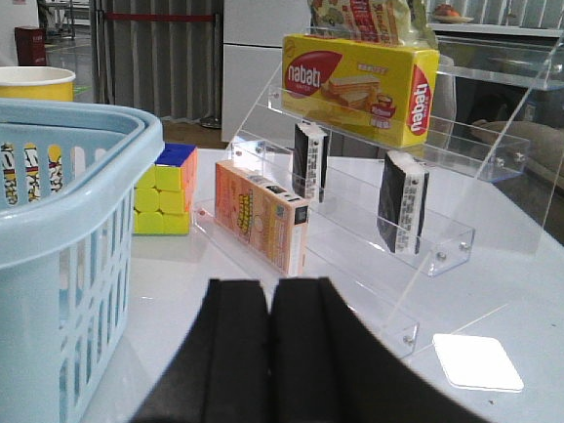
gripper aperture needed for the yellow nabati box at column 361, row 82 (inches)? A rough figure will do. 4 in
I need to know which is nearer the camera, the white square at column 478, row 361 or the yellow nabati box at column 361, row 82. the white square
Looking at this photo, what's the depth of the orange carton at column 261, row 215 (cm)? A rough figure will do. 52 cm
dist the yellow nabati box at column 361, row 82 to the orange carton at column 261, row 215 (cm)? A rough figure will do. 17 cm
